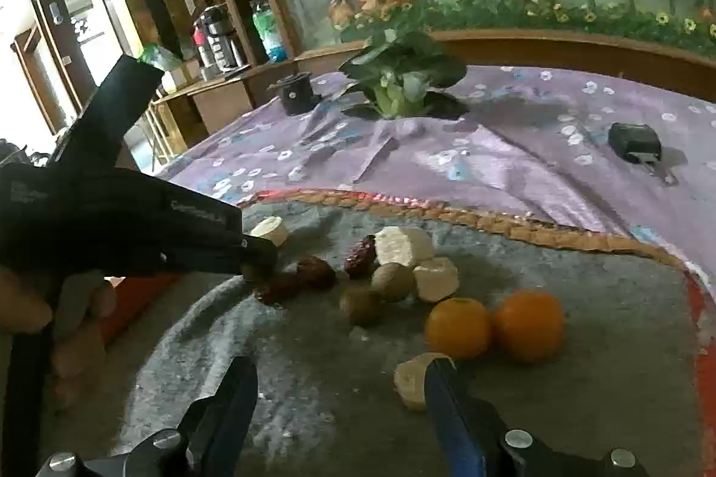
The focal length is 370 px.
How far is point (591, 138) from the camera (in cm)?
30.4
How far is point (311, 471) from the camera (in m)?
0.152
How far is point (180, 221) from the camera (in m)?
0.144
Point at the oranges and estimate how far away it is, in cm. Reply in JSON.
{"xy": [456, 328], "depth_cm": 16.1}
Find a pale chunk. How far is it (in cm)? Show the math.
Location: (412, 379)
Opposite edges: (404, 404), (425, 353)
Apparent size = sqrt((425 - 404)^2 + (404 - 353)^2) = 55 px
Physical size ≈ 2.5 cm
Depth = focal length * physical size / apparent size = 370 * 2.5 / 55 = 16.8 cm
